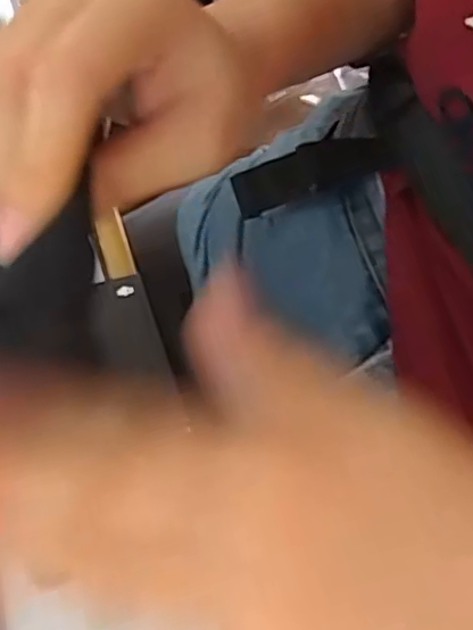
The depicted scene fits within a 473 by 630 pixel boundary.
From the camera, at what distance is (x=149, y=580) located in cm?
17.5

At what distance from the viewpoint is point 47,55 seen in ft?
0.479

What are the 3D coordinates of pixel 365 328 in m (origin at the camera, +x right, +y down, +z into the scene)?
(0.057, 0.002, 0.338)

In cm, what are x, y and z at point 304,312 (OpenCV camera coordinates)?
(3.1, -0.5, 35.3)

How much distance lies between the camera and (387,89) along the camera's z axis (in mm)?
359

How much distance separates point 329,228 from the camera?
35.2cm

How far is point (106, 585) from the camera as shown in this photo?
0.174m

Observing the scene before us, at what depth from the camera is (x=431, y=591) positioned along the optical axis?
7.24 inches

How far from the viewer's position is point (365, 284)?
340 millimetres

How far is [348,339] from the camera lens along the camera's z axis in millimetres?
342

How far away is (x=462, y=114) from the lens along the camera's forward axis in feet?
0.874
